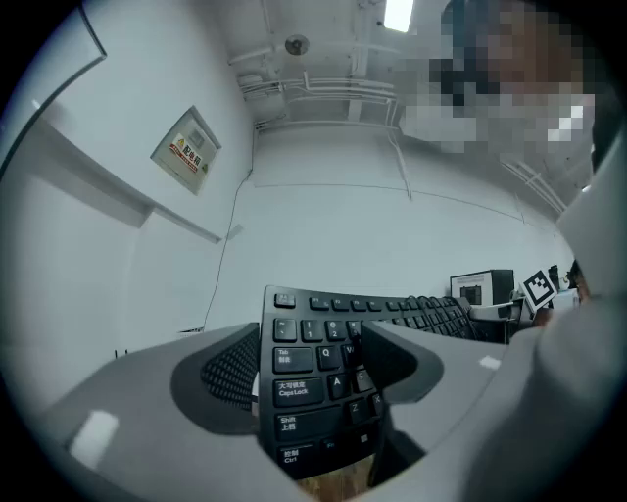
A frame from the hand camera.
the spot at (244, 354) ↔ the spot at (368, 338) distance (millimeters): 68
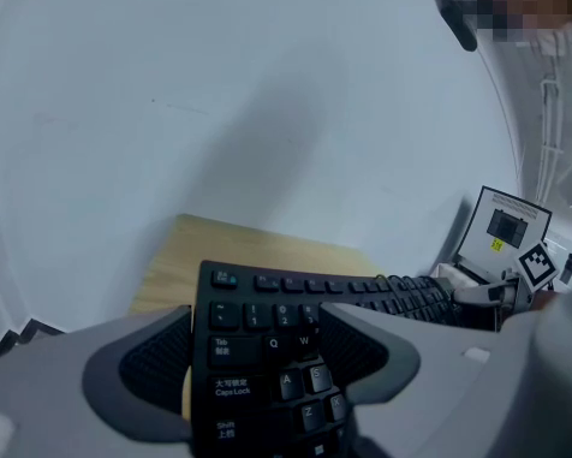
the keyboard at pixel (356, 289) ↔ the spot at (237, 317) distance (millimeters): 90
